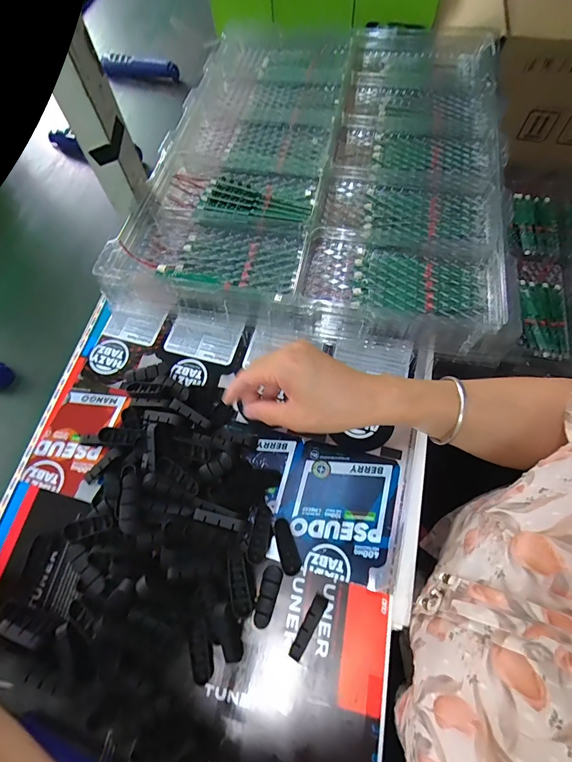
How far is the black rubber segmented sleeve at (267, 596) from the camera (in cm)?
31.9
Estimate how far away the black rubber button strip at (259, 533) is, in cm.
32.5
